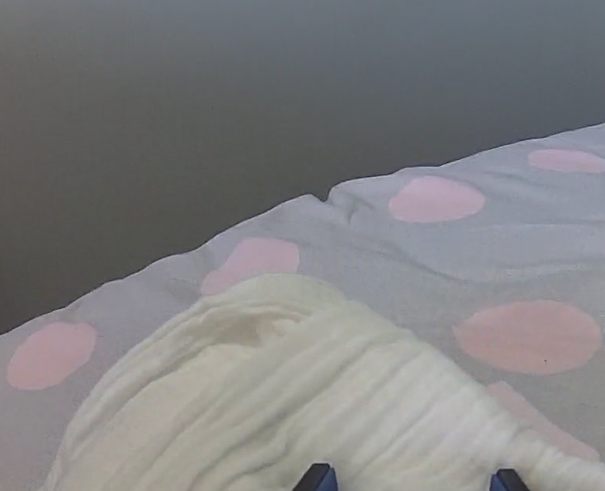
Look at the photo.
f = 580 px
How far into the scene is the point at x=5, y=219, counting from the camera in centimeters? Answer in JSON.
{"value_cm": 112}
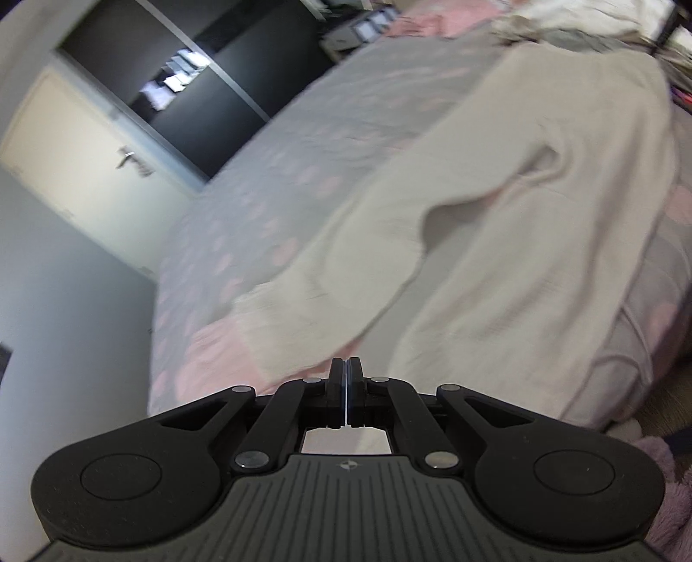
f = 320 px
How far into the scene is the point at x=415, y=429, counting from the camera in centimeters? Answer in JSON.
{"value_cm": 7}
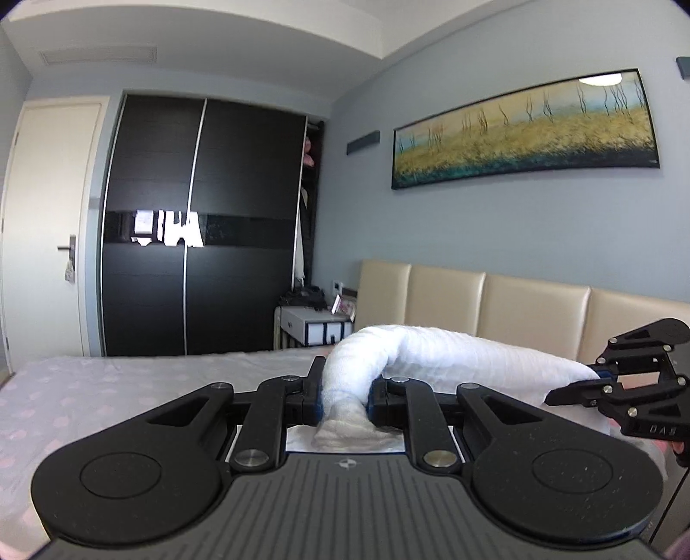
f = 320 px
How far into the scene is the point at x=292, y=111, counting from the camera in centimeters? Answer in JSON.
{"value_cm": 248}
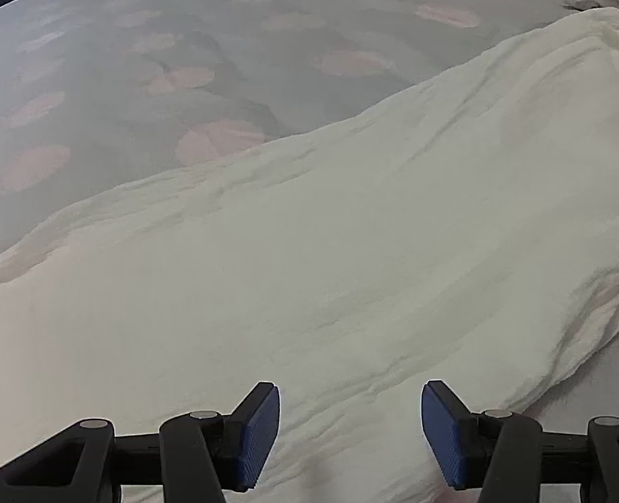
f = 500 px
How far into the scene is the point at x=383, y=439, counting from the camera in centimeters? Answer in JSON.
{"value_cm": 22}
